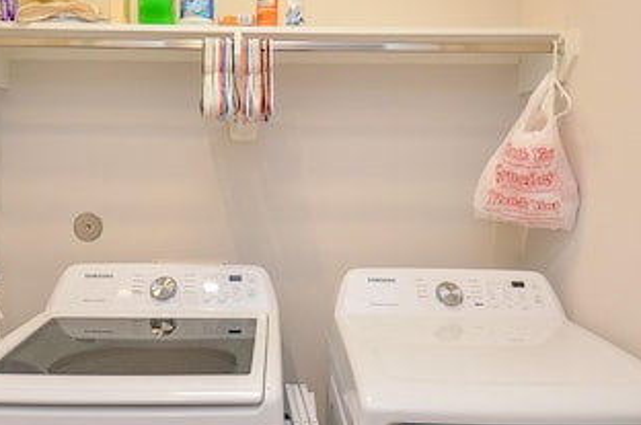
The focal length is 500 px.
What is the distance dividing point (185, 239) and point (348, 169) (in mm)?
670

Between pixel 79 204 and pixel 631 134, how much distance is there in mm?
1784

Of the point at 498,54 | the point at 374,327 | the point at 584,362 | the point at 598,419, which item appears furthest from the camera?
the point at 498,54

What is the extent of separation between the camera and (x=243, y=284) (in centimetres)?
168

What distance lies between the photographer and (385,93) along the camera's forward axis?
6.22 feet

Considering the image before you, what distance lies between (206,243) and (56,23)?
0.90 m

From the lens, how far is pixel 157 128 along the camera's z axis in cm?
183

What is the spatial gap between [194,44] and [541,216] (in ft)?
3.90

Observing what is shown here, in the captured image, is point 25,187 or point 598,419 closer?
point 598,419

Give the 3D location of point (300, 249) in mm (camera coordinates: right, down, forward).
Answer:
(-86, 134, 1918)

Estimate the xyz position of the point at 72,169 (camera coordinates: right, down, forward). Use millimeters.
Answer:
(-942, -167, 1817)

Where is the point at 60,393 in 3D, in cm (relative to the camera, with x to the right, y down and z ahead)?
(-54, 37, 102)

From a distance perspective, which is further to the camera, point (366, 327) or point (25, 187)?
point (25, 187)

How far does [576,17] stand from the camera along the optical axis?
1.57 metres

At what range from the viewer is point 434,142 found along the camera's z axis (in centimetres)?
193

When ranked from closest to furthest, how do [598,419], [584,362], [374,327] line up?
[598,419], [584,362], [374,327]

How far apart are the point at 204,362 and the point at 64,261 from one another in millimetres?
915

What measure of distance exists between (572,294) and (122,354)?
4.44 ft

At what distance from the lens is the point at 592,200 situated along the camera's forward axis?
1.51m

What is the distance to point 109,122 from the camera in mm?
1812

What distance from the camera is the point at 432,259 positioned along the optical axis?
1959 millimetres

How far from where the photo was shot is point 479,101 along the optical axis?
193 cm

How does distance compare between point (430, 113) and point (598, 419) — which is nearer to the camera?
point (598, 419)
